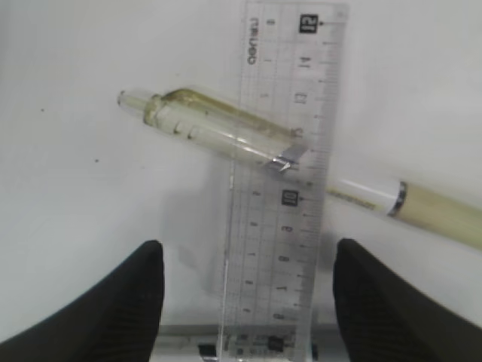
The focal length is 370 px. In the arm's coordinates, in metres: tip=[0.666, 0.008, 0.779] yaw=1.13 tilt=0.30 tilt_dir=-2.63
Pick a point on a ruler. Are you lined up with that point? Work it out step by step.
Ruler: at (291, 41)
Going straight down, the gripper lands at: (255, 252)
Gap right in the image ≈ 0.011 m
Gap up in the image ≈ 0.070 m
Image right, in the arm's axes = (cos(yaw), sin(yaw)) = (cos(1.13), sin(1.13)) = (0.427, 0.904)
Image up, in the arm's axes = (-sin(yaw), cos(yaw)) = (-0.904, 0.427)
Move = gap right × image right + gap up × image up = 0.011 × (0.427, 0.904) + 0.070 × (-0.904, 0.427) = (-0.059, 0.040) m
Goal = tip + move = (0.666, 0.008) + (-0.059, 0.040) = (0.607, 0.048) m
Distance to move = √((-0.059)² + 0.040²) = 0.071 m
Lined up (within 0.02 m)? 0.071 ≥ 0.02, so no
